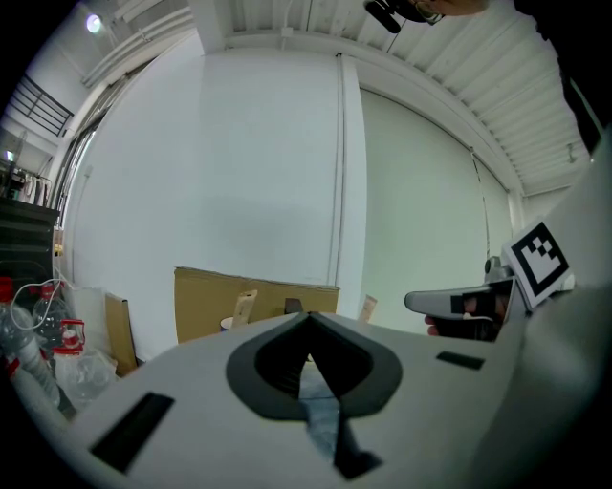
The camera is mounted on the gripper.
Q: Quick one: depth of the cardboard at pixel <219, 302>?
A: Approximately 438 millimeters
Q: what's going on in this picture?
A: a fisheye view from a gripper-mounted camera shows a pale gripper body in front, with cardboard, plastic bottles and a big white wall beyond it, and part of a person at the top.
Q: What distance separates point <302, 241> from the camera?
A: Approximately 517 millimeters
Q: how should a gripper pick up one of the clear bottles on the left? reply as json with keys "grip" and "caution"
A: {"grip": "close around the upper body just below the cap, keeping it upright", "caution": "squeeze gently since thin plastic can crumple, and avoid snagging the white cord nearby"}
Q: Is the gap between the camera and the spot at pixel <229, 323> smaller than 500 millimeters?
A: Yes
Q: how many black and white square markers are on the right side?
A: just one
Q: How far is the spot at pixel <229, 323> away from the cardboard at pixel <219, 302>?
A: Approximately 148 millimeters
